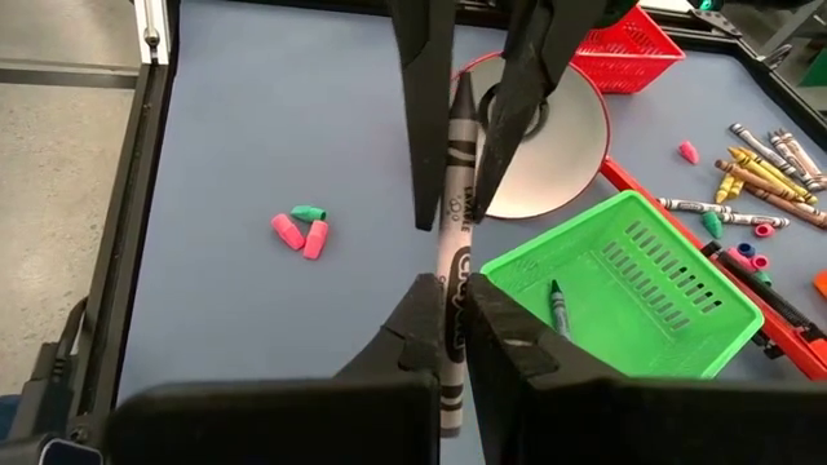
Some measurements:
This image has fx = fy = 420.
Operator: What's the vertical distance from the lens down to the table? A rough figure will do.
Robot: 241 mm
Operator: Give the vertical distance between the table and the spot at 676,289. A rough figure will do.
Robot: 29 mm
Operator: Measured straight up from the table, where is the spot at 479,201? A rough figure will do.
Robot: 170 mm
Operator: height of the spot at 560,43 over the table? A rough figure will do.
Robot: 199 mm
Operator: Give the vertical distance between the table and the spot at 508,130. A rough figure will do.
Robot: 183 mm
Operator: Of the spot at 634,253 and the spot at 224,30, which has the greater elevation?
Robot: the spot at 634,253
